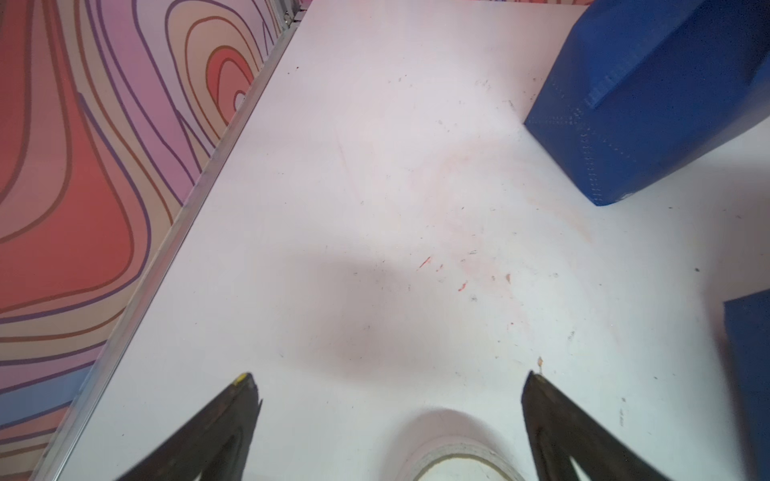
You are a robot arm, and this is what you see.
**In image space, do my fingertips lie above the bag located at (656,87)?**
No.

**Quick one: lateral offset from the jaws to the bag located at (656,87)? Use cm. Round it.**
Right by 18 centimeters.

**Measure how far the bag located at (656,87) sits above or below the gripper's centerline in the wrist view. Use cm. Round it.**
Up by 9 centimeters.

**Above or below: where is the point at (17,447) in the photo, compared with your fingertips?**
Below.

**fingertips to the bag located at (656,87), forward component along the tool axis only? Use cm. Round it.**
Approximately 14 centimeters.

